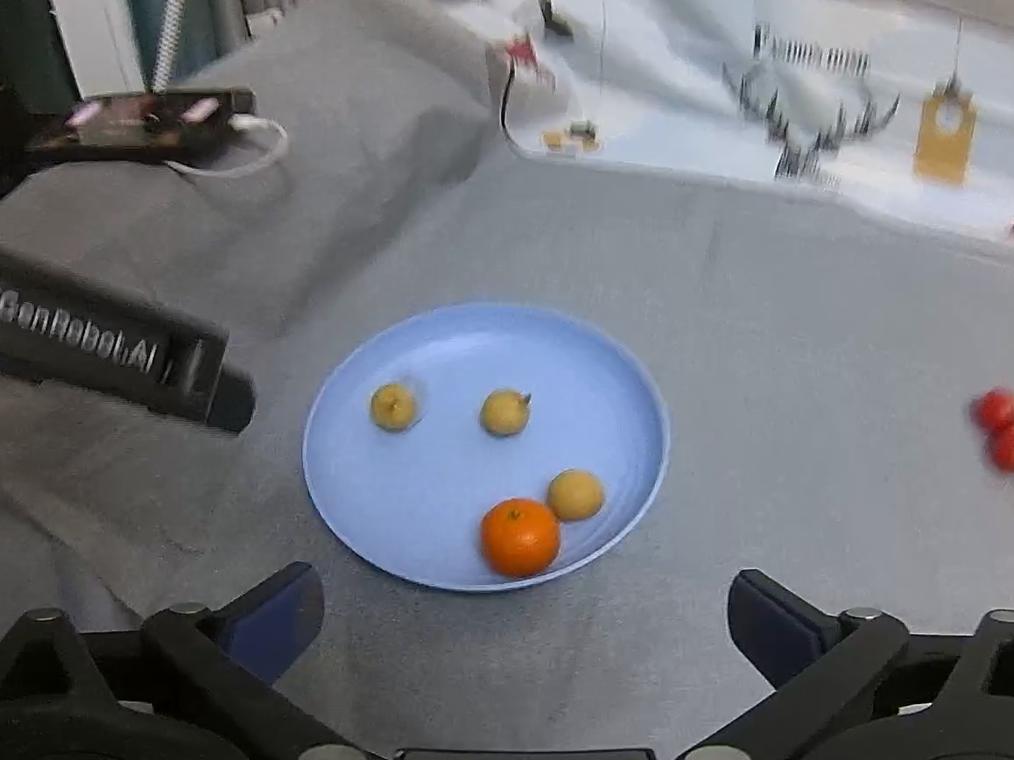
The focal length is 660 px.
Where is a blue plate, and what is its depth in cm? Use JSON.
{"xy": [408, 496], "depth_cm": 34.9}
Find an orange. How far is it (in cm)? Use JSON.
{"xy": [520, 536], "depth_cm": 30.3}
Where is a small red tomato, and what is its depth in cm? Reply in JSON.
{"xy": [996, 410], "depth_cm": 35.8}
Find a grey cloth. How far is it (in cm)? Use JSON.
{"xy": [817, 347], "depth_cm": 42.6}
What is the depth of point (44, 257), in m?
0.273
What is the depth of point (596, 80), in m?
0.648
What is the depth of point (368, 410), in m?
0.385
